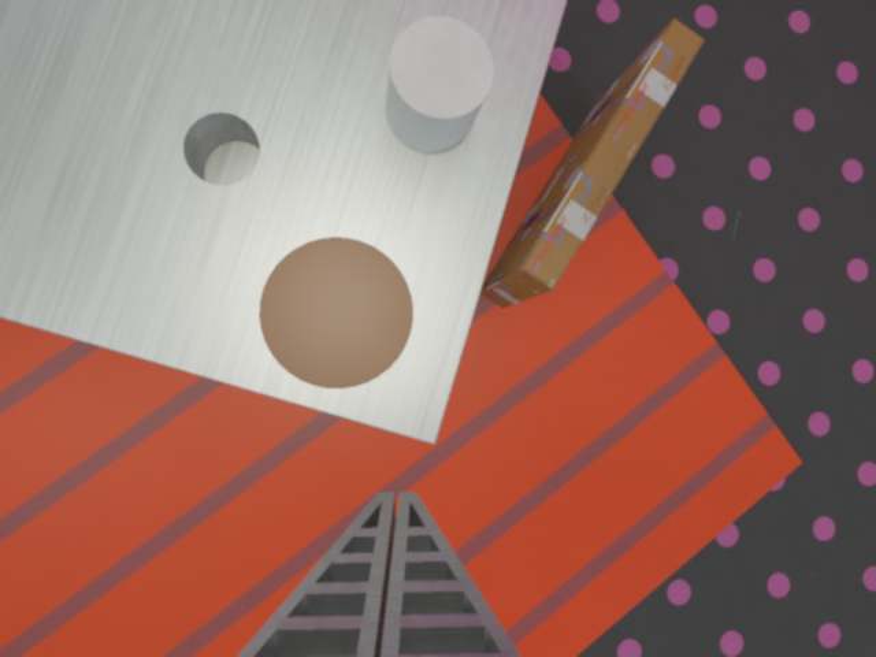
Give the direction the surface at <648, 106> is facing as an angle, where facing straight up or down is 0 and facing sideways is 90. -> 0°
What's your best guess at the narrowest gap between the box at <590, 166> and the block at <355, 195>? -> 6 millimeters
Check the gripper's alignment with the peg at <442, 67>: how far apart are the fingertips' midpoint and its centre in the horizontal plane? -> 123 millimeters
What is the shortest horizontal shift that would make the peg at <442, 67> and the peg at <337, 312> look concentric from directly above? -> 79 millimeters
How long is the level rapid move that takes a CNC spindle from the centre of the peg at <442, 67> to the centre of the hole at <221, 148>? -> 72 millimeters
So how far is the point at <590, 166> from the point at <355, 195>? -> 79 millimeters
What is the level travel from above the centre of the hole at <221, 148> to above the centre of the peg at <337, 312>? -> 68 millimeters
